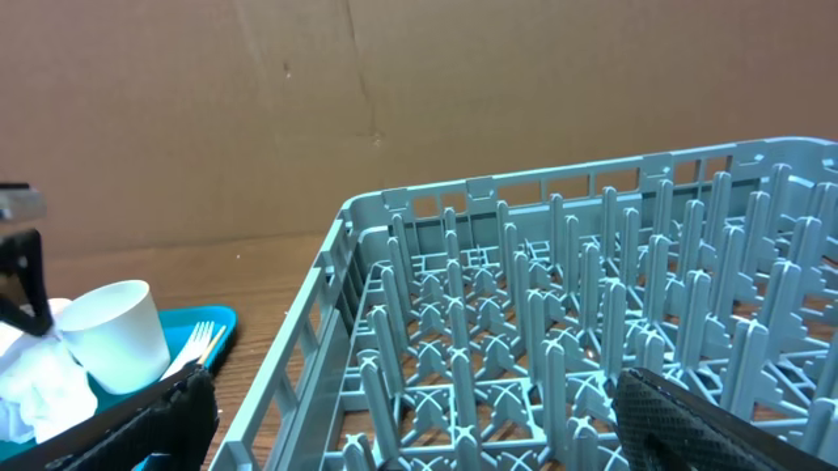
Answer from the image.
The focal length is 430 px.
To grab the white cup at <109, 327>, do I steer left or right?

Left, no doubt.

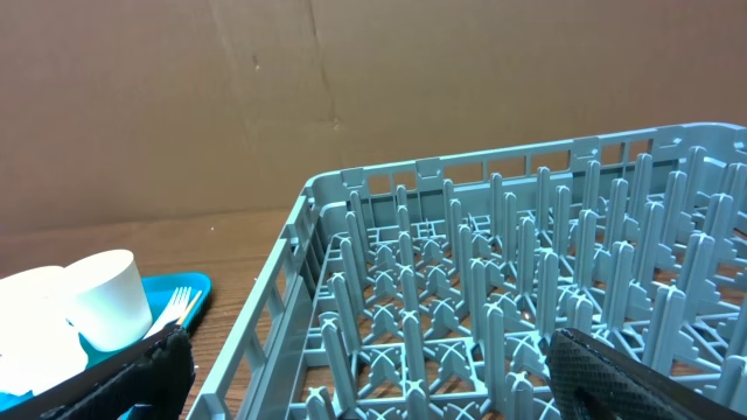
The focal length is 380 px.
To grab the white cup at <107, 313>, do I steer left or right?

Left, no doubt.

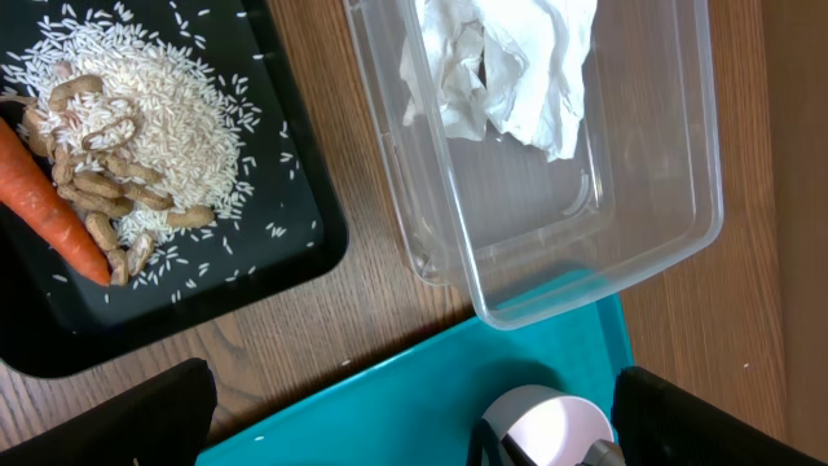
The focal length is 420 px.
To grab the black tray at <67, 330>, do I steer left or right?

Left, no doubt.

